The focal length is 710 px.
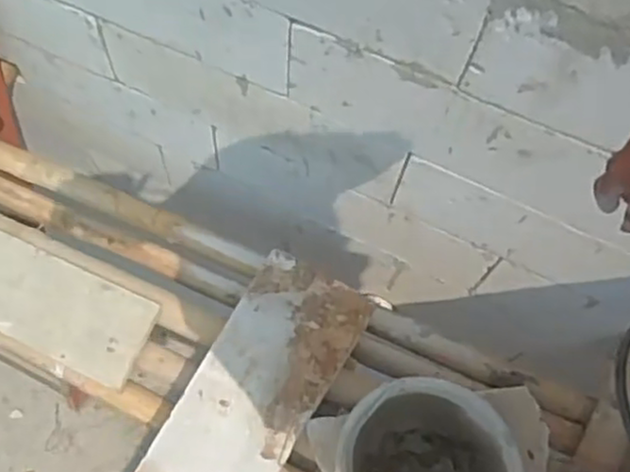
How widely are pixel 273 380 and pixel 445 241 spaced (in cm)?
45.8

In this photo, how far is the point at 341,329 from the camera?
3.987ft

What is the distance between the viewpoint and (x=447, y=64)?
3.223 feet

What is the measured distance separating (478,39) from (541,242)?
46.5 centimetres

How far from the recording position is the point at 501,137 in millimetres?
1064

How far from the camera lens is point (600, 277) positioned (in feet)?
4.172

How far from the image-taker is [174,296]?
1352mm

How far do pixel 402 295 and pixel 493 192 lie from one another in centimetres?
59.4

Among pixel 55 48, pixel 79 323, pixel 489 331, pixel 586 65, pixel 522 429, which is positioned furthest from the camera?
pixel 489 331

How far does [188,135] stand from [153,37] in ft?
1.039

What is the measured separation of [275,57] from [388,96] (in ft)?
0.630

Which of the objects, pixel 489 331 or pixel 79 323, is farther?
pixel 489 331

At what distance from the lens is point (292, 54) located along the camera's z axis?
1.121m

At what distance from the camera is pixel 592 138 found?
38.43 inches

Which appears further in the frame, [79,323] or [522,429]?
[79,323]

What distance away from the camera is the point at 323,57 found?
1090 mm

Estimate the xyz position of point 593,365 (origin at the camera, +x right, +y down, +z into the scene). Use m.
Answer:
(0.576, 0.273, 1.545)

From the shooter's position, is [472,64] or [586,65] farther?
[472,64]

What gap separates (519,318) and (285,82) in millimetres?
734

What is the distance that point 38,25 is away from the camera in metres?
1.420

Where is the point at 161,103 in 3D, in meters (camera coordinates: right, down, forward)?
(-0.322, -0.278, 1.486)

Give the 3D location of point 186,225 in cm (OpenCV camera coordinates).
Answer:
(-27.5, -2.3, 150.1)

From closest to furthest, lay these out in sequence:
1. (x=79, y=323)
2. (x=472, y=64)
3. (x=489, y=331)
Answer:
(x=472, y=64) < (x=79, y=323) < (x=489, y=331)
